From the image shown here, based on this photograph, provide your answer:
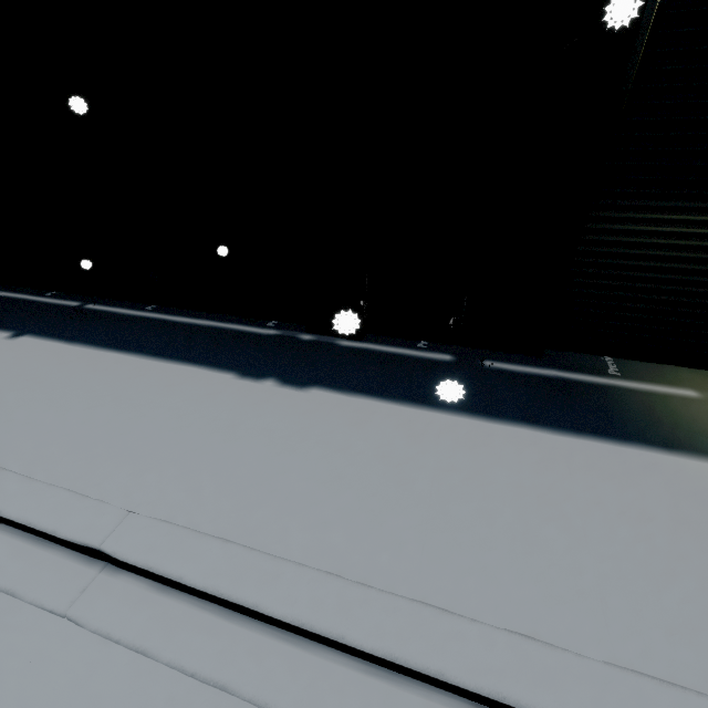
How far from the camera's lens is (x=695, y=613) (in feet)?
7.96

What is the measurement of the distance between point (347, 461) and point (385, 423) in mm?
689

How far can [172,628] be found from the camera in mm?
2559

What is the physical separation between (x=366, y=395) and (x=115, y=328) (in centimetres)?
462

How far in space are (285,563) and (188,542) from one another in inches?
32.9

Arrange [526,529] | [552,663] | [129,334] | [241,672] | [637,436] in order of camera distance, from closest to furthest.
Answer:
[552,663]
[241,672]
[526,529]
[637,436]
[129,334]

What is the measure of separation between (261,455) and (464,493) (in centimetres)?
202

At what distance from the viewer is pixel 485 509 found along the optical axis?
3107mm

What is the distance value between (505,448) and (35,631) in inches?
166

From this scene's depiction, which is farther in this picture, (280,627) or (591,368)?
(591,368)

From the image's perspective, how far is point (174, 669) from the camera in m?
2.42

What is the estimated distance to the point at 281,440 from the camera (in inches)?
150

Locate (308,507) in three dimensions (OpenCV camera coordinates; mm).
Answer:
(-407, 1358, 3139)

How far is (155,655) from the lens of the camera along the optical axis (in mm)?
2441

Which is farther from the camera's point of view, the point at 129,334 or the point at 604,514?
the point at 129,334

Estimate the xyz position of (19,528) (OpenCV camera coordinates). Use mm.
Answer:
(-3037, 1581, 3213)

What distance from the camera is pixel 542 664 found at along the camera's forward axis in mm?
2186

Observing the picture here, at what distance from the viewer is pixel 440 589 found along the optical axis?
2.58 meters

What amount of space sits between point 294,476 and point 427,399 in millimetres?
1842

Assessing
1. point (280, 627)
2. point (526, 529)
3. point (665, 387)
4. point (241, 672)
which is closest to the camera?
point (241, 672)

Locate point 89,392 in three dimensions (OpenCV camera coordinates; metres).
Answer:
(-3.42, 0.49, 4.57)

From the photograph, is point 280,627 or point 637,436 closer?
point 280,627

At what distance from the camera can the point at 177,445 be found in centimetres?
377
